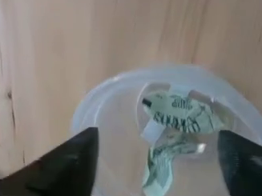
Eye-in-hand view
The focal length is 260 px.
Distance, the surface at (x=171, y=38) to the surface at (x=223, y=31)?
Around 3.0 cm
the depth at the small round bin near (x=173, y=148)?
Around 15.4 cm
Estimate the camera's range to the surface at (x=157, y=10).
Around 14.8 cm
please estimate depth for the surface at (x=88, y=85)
Around 18.6 cm
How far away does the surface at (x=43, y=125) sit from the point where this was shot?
Around 22.0 cm
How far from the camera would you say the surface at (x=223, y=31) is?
Around 14.0 cm
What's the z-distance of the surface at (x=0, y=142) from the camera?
Around 25.0 cm
